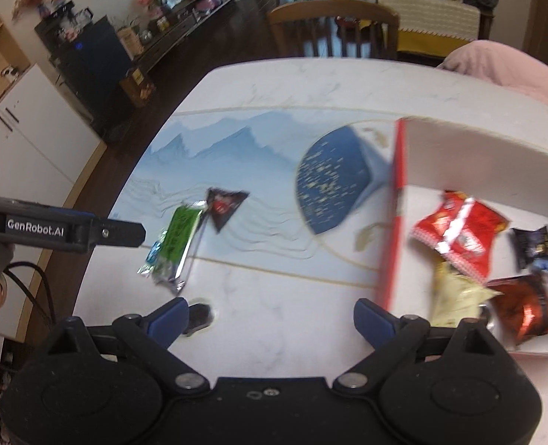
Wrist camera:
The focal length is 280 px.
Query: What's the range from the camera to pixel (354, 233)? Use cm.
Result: 31.9 centimetres or so.
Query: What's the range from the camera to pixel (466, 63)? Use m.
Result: It's roughly 0.533 metres from the lens.
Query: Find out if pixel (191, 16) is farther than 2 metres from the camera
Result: Yes.
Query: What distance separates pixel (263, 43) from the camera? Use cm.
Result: The camera is 219.4 centimetres from pixel (263, 43).
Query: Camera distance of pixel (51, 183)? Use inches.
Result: Pixel (51, 183) sits about 57.2 inches away.
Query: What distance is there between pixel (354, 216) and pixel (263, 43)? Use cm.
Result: 250.8 centimetres or so.
